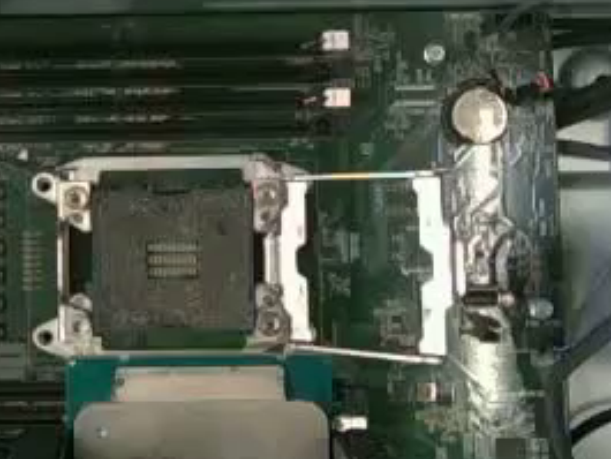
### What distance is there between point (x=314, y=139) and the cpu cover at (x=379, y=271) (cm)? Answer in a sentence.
I'd say 5.3 cm.

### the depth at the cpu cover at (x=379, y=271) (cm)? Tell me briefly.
Around 34.9 cm.

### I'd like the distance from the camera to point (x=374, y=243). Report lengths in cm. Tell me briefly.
Roughly 34.8 cm from the viewpoint.

